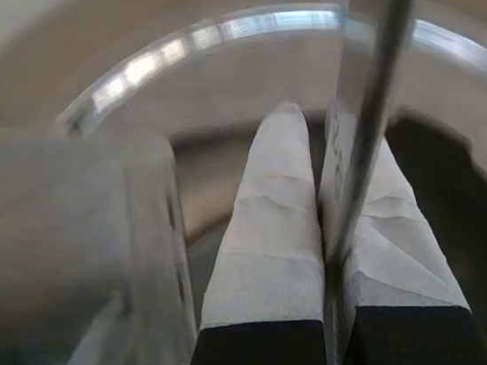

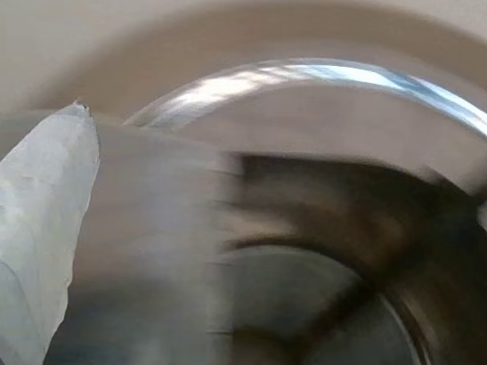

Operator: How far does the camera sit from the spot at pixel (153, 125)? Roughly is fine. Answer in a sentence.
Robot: The spot at pixel (153, 125) has a depth from the camera of 0.25 m.
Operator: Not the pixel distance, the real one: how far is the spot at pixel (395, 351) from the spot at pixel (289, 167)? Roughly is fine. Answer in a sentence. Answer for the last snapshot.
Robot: The distance separating the spot at pixel (395, 351) and the spot at pixel (289, 167) is roughly 0.09 m.
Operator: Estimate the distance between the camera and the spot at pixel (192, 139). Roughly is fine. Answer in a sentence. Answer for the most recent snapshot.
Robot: Measured from the camera, the spot at pixel (192, 139) is 0.26 m away.
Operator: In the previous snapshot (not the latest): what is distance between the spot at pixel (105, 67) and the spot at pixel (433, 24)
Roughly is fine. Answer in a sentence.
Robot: From the spot at pixel (105, 67) to the spot at pixel (433, 24) it is 0.14 m.
